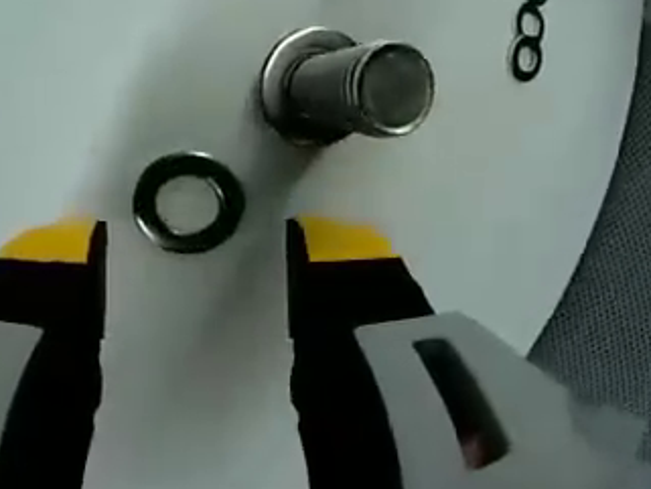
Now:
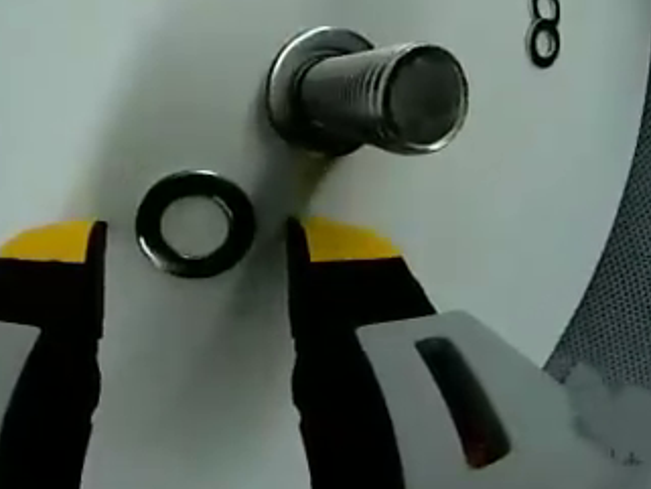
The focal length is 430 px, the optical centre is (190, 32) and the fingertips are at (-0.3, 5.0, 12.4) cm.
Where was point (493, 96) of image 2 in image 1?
[474, 102]
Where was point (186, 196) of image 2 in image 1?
[181, 176]
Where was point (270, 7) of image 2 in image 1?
[268, 7]
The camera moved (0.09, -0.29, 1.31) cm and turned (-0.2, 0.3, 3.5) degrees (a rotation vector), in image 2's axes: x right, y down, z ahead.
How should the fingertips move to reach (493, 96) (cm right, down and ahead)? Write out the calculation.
In image 1: (474, 102)
Lens distortion: too large to triangulate
Depth by eye ≈ 13.0 cm
Right of the camera ≈ 11.3 cm
Down from the camera ≈ 2.4 cm
Offset = (right, down, depth) - fingertips = (11.3, 2.4, 13.0) - (-0.3, 5.0, 12.4) = (11.6, -2.6, 0.6) cm
Between the fingers? no
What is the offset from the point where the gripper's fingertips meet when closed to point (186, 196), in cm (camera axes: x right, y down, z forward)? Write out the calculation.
In image 1: (181, 176)
Lens distortion: too large to triangulate
Depth by eye ≈ 12.6 cm
Right of the camera ≈ -0.1 cm
Down from the camera ≈ 5.1 cm
Offset = (right, down, depth) - fingertips = (-0.1, 5.1, 12.6) - (-0.3, 5.0, 12.4) = (0.2, 0.1, 0.2) cm
Between the fingers? yes
